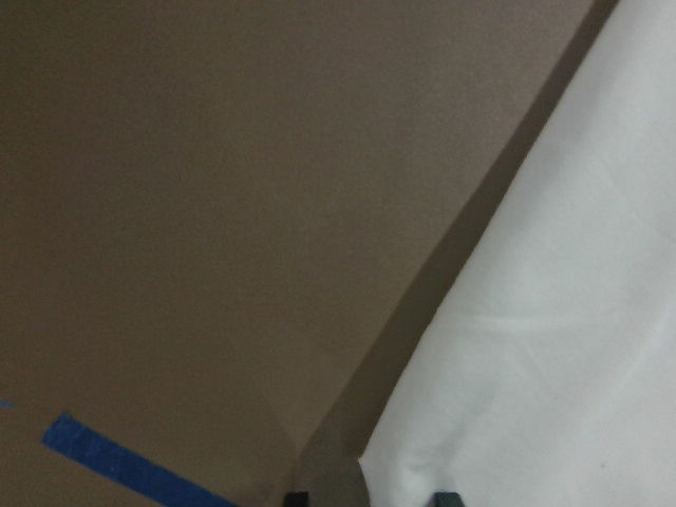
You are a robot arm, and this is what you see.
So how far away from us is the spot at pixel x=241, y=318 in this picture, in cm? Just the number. 14.8
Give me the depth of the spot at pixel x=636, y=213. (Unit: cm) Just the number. 16.9
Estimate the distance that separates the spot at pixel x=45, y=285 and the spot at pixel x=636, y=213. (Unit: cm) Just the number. 18.7
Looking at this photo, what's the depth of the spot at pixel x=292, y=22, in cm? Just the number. 14.0
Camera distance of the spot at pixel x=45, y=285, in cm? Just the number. 13.2
